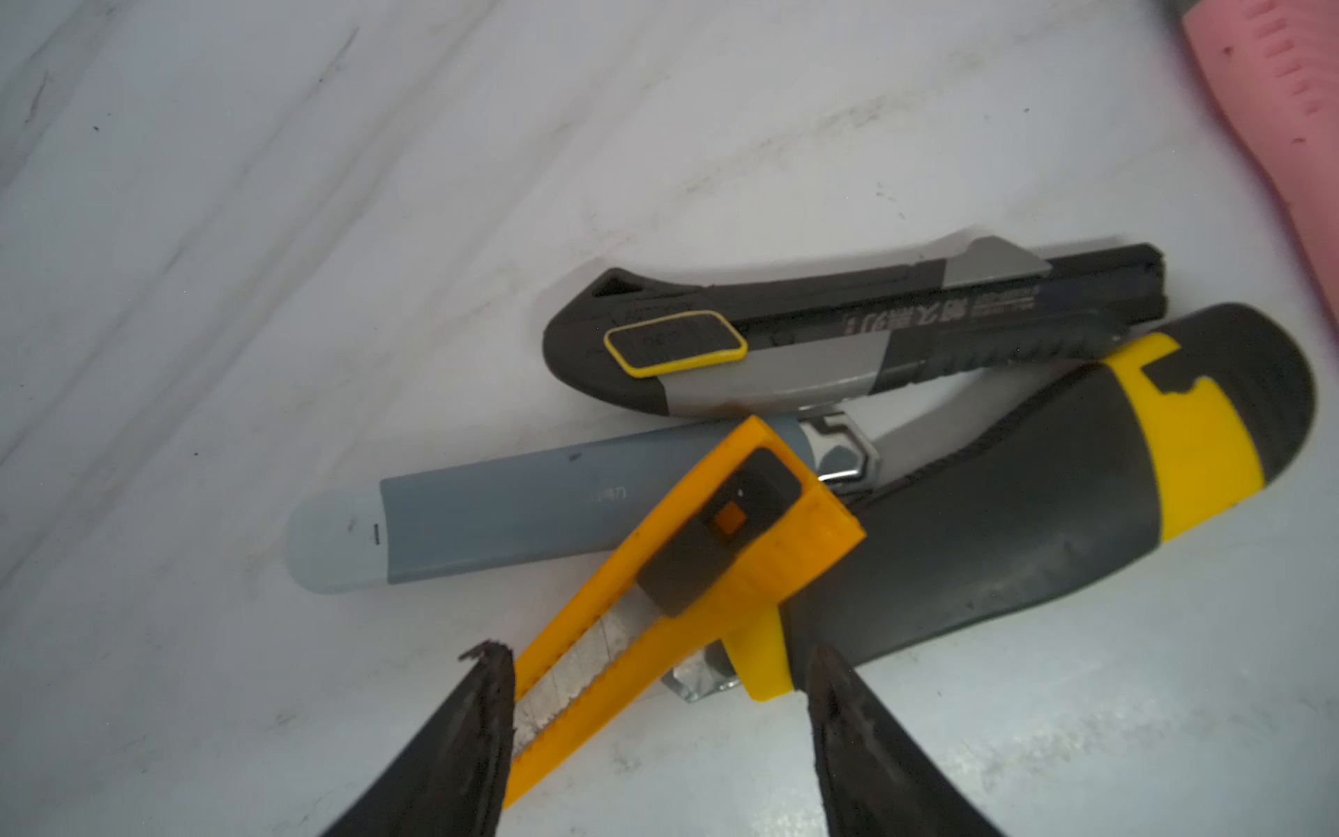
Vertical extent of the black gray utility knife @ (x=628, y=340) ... 0.02 m
